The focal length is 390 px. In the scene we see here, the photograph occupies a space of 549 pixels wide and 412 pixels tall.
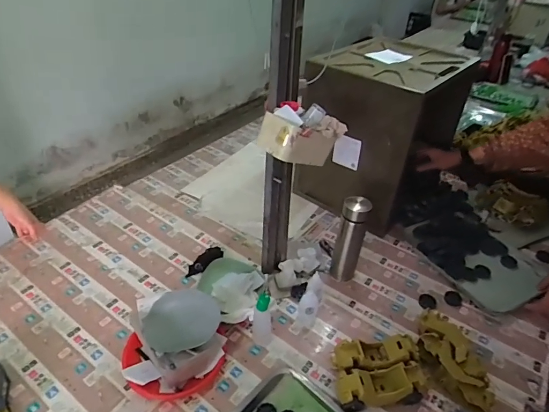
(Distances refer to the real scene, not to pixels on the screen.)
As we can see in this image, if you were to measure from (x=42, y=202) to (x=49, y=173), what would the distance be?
7.34 inches

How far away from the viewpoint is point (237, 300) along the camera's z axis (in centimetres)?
87.9

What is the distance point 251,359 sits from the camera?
0.819m

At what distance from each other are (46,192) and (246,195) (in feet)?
5.754

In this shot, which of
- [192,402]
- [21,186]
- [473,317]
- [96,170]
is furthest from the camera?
[96,170]

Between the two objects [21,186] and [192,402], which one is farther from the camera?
[21,186]

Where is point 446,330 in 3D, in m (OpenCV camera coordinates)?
(0.372, 0.268, 0.838)

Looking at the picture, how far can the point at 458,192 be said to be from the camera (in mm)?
1363

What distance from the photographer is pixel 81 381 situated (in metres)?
0.771

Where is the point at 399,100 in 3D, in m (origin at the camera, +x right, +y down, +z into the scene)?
(0.301, -0.254, 0.935)

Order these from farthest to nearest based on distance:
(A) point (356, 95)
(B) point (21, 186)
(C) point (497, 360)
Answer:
(B) point (21, 186) → (A) point (356, 95) → (C) point (497, 360)

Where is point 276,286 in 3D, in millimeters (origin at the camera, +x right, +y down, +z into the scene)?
(6, 200, 966)

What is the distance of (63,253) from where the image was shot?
3.444ft

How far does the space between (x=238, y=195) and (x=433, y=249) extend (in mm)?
610

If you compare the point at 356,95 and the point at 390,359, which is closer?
the point at 390,359

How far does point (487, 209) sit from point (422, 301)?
0.550 meters

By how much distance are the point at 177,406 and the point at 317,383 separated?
0.897ft

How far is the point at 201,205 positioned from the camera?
1.229 meters

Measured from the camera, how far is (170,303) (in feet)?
2.668

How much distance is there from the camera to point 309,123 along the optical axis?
68.8 centimetres

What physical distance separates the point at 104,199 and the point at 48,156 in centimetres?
139.5

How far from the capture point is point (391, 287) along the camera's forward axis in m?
1.009

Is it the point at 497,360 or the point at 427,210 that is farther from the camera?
the point at 427,210
